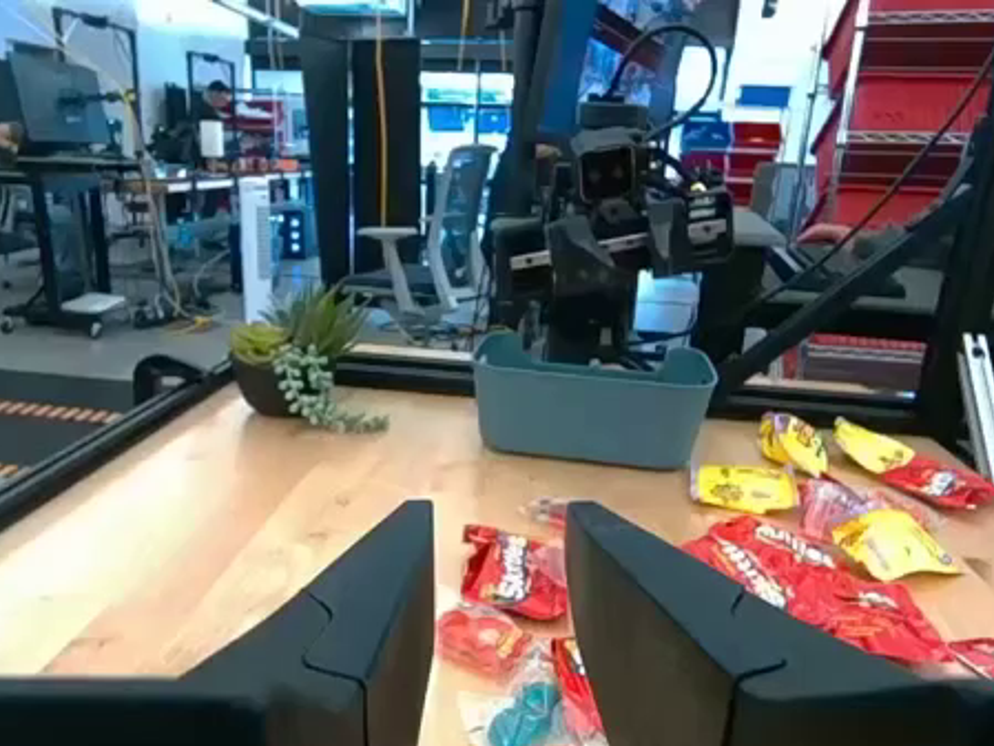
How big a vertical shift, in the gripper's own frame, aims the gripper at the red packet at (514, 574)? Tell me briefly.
The red packet at (514, 574) is 0.180 metres down.

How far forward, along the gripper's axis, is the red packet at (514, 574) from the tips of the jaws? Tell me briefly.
The red packet at (514, 574): 0.264 metres.

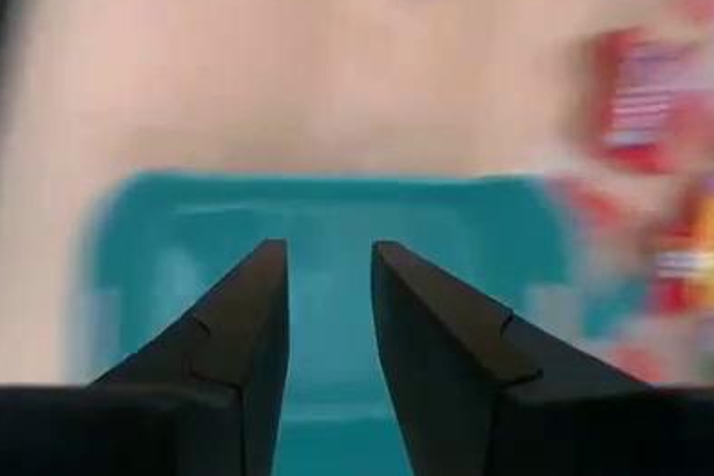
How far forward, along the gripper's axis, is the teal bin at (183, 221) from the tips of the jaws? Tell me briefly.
The teal bin: 0.172 metres.

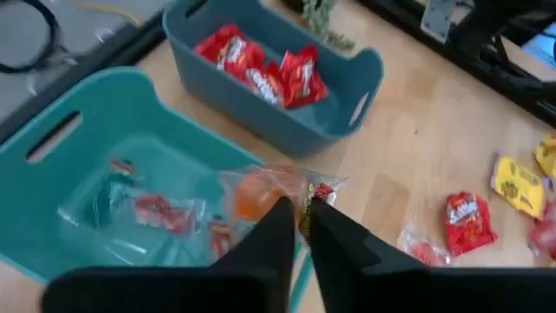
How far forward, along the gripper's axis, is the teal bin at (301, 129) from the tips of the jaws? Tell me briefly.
The teal bin at (301, 129): 0.137 metres.

